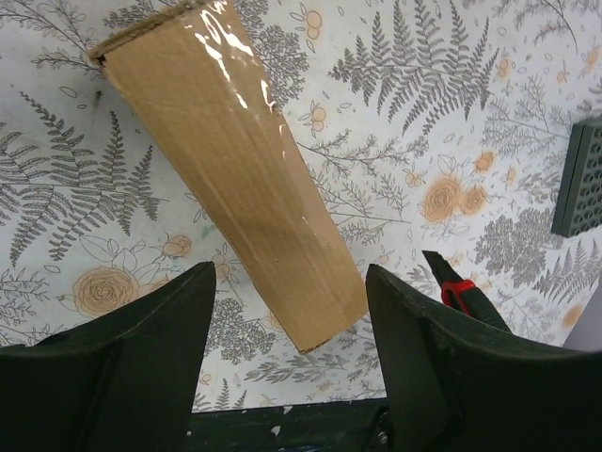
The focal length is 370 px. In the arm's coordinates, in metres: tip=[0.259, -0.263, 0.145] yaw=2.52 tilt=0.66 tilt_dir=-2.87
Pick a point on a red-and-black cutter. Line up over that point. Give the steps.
Red-and-black cutter: pixel (461, 294)
Where the gripper would land: (263, 247)
Offset right in the image ≈ 0.110 m
Offset up in the image ≈ -0.040 m
Image right, in the arm's axes = (cos(yaw), sin(yaw)) = (cos(2.52), sin(2.52)) = (-0.813, 0.582)
Image up, in the arm's axes = (-sin(yaw), cos(yaw)) = (-0.582, -0.813)
Move = offset right · image right + offset up · image up = 0.110 · (-0.813, 0.582) + (-0.040) · (-0.582, -0.813) = (-0.066, 0.097) m
Target = tip + move = (0.259, -0.263) + (-0.066, 0.097) = (0.193, -0.166) m
Length of the move = √((-0.066)² + 0.097²) = 0.117 m
Lined up already (within 0.02 m)? 0.117 ≥ 0.02, so no
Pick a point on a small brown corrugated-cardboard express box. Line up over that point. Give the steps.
Small brown corrugated-cardboard express box: pixel (184, 66)
Where the gripper would land: (263, 247)
Offset right in the image ≈ -0.029 m
Offset up in the image ≈ 0.078 m
Image right, in the arm's axes = (cos(yaw), sin(yaw)) = (cos(2.52), sin(2.52)) = (-0.813, 0.582)
Image up, in the arm's axes = (-sin(yaw), cos(yaw)) = (-0.582, -0.813)
Move = offset right · image right + offset up · image up = -0.029 · (-0.813, 0.582) + 0.078 · (-0.582, -0.813) = (-0.022, -0.080) m
Target = tip + move = (0.259, -0.263) + (-0.022, -0.080) = (0.237, -0.343) m
Length of the move = √((-0.022)² + (-0.080)²) = 0.083 m
Lined up already (within 0.02 m)? 0.083 ≥ 0.02, so no
